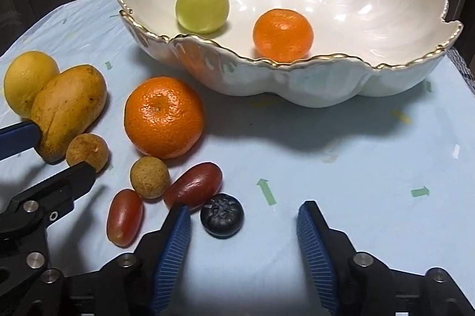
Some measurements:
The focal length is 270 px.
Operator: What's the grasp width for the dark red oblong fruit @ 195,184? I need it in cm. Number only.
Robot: 1.8
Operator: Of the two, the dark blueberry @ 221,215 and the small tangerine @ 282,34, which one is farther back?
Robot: small tangerine
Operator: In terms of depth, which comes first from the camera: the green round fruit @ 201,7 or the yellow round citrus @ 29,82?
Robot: yellow round citrus
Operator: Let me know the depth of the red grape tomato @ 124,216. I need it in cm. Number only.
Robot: 11.9
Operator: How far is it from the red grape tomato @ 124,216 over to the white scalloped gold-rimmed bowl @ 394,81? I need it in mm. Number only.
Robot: 155
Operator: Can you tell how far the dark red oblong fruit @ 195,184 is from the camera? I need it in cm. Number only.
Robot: 13.0
